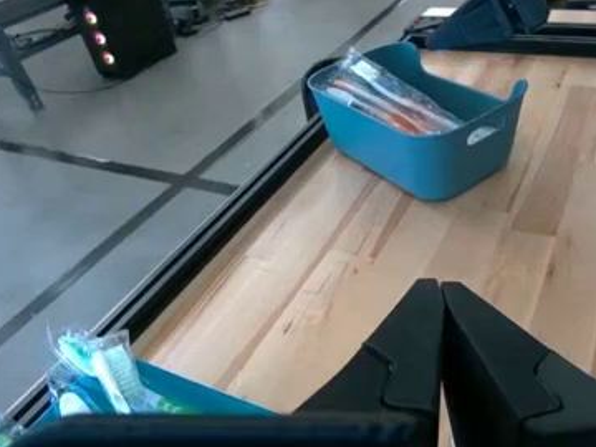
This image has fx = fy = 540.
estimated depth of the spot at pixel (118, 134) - 2897 millimeters
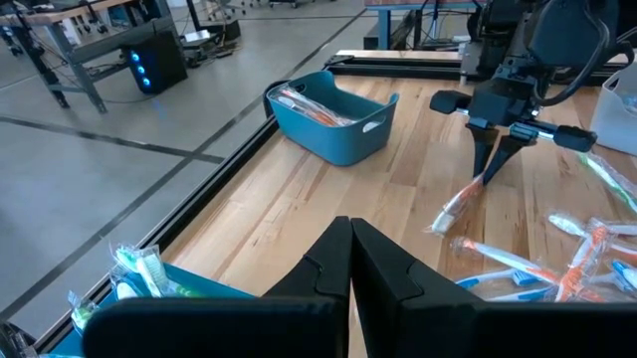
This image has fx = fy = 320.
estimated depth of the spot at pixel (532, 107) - 351 millimeters
